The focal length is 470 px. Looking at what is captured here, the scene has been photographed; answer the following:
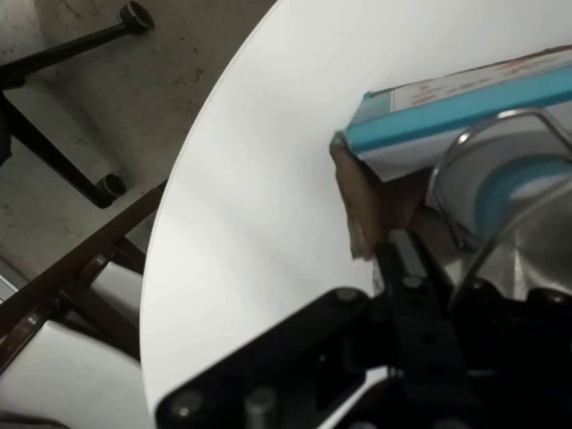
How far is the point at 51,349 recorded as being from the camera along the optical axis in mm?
633

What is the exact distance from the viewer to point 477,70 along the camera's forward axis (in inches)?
10.42

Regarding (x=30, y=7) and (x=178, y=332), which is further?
(x=30, y=7)

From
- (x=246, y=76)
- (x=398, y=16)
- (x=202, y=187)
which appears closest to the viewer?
(x=398, y=16)

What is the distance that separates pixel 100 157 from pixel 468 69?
1.091 meters

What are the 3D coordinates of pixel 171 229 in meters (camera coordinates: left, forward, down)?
(0.088, 0.370, 0.011)

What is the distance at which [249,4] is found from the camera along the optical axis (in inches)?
39.62

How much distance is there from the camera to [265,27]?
0.301m

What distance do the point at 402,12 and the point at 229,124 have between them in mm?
136

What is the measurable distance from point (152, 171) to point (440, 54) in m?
1.011

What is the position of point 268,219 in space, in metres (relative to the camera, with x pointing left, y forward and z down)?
(0.013, 0.350, 0.004)

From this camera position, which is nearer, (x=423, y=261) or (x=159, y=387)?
(x=423, y=261)

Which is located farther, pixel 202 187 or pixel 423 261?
pixel 202 187

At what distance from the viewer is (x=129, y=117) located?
3.803 ft

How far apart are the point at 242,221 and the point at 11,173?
1147 mm

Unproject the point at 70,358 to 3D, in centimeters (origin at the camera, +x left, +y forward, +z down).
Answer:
(28.0, 64.1, 18.9)

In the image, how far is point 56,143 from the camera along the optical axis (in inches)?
48.01

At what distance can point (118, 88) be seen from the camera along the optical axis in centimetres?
113.8

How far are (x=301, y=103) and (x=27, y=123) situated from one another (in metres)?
0.948

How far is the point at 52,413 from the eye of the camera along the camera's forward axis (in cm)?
71.3

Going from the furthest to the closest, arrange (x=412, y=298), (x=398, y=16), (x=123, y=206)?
(x=123, y=206)
(x=398, y=16)
(x=412, y=298)

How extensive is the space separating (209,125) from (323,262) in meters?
0.130

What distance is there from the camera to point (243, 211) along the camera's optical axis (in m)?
0.352
